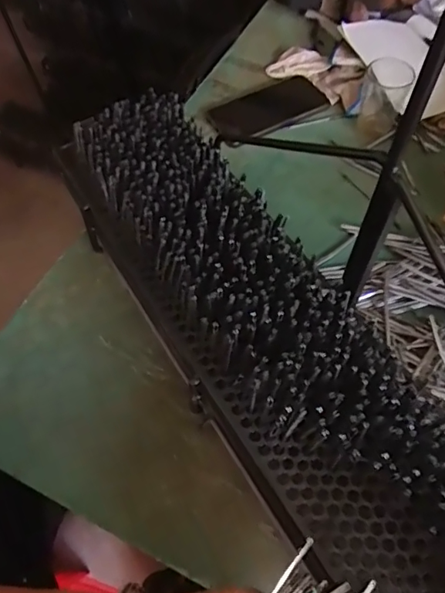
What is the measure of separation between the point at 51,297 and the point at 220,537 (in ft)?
0.98

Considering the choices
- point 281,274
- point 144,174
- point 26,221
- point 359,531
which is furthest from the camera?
point 26,221

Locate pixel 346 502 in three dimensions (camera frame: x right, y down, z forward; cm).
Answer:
(8.5, 14.1, 33.6)

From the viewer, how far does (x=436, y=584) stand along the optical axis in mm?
314

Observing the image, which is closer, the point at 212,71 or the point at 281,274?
the point at 281,274

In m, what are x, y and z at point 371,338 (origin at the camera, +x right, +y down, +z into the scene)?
(0.110, 0.031, 0.362)

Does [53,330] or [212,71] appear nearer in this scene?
[53,330]

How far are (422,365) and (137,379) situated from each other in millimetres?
274

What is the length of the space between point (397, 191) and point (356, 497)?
208mm

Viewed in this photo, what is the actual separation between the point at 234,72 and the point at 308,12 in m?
0.19

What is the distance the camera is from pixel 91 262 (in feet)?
1.81

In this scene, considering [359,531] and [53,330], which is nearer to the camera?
[359,531]

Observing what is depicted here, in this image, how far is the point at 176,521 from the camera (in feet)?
1.35

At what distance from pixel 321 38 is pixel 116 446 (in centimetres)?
66.5

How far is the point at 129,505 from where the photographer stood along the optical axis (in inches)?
16.42

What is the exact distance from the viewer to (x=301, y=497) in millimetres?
336

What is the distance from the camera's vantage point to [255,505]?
0.42 meters

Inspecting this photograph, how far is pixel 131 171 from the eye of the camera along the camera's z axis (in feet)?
1.48

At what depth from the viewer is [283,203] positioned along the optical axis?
59.3 centimetres

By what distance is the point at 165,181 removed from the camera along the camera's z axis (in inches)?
17.44

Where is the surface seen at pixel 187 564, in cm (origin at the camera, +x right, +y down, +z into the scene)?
(-2.8, 21.6, 39.7)

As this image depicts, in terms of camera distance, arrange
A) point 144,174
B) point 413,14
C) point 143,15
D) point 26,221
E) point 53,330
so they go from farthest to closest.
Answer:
point 26,221 → point 143,15 → point 413,14 → point 53,330 → point 144,174

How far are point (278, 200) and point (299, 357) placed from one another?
0.960 feet
